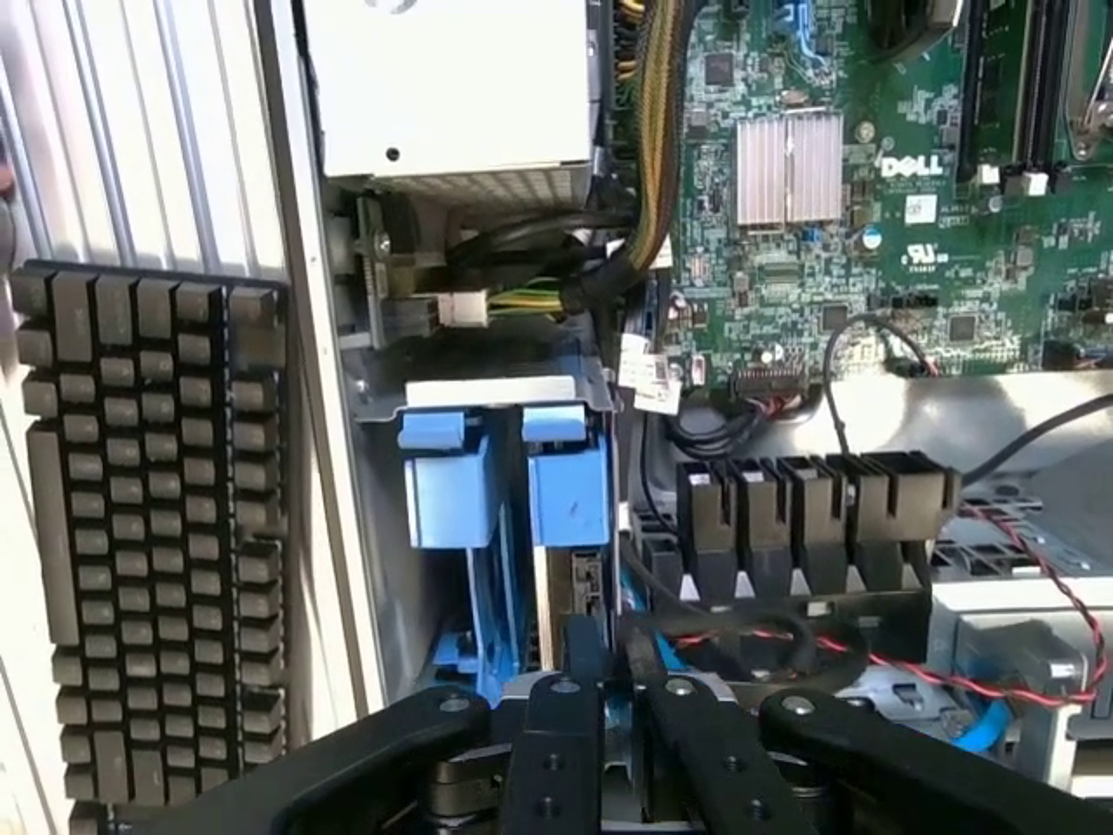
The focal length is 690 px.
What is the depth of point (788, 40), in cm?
28.3
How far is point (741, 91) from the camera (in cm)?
28.8
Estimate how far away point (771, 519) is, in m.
0.255
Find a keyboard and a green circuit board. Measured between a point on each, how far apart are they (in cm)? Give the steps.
Keyboard: pixel (157, 381), depth ≈ 31.7 cm
Green circuit board: pixel (995, 273), depth ≈ 30.3 cm
Offset across the image ≈ 38.6 cm
Depth offset = 31.7 − 30.3 = 1.4 cm
Straight-line distance = √(offset across the image² + depth offset²) = √(38.6² + 1.4²) = 38.6 cm
